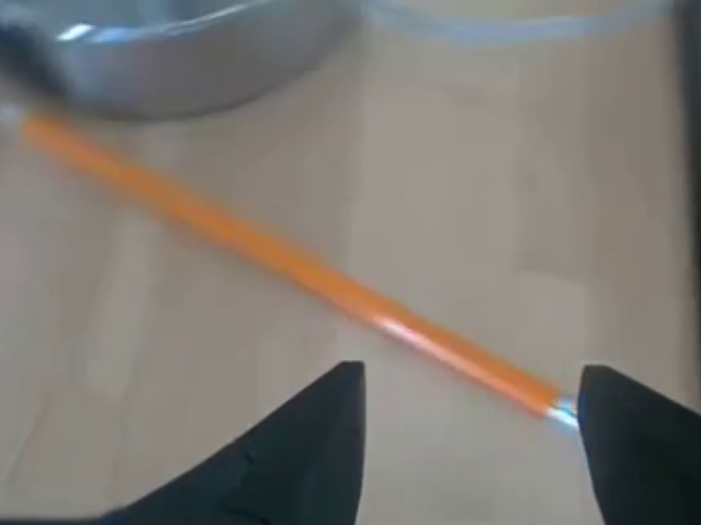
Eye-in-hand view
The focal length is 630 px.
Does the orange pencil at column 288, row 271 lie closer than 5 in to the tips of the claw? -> yes
